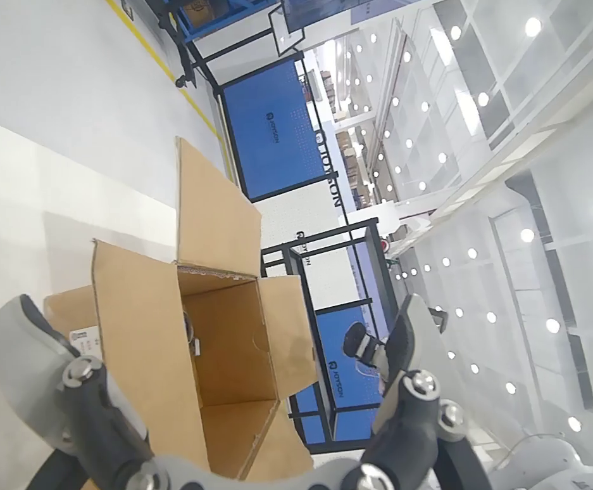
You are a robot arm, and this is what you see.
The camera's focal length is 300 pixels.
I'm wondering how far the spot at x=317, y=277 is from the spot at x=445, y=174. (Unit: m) 3.4 meters
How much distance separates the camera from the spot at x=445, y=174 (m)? 5.3 meters
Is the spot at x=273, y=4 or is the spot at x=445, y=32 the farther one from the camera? the spot at x=445, y=32
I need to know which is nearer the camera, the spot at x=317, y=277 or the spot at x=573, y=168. the spot at x=317, y=277
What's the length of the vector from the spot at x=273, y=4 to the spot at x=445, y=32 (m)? 3.0 meters
